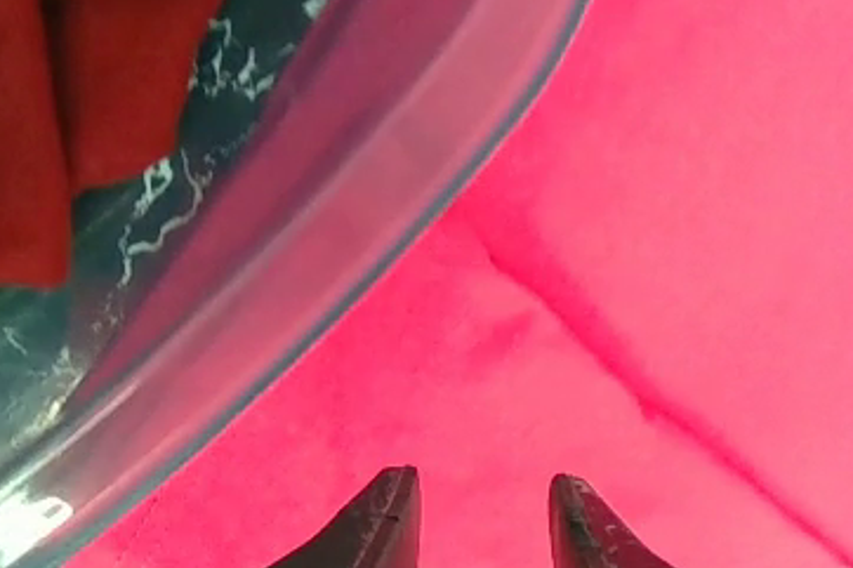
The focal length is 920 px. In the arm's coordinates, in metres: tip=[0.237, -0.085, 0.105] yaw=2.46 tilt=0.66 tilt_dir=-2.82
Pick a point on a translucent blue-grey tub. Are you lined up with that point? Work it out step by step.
Translucent blue-grey tub: at (1, 423)
Where the gripper would land if lowered straight down: (341, 353)
Offset right in the picture ≈ -0.078 m
Offset up in the picture ≈ -0.010 m
Picture right, in the arm's axes = (cos(yaw), sin(yaw)) = (cos(2.46), sin(2.46)) = (-0.777, 0.630)
Picture up, in the arm's axes = (-sin(yaw), cos(yaw)) = (-0.630, -0.777)
Move = offset right × picture right + offset up × picture up = -0.078 × (-0.777, 0.630) + (-0.010) × (-0.630, -0.777) = (0.067, -0.041) m
Target = tip + move = (0.237, -0.085) + (0.067, -0.041) = (0.304, -0.126) m
Distance to move = √(0.067² + (-0.041)²) = 0.079 m
Lined up (within 0.02 m)? 0.079 ≥ 0.02, so no
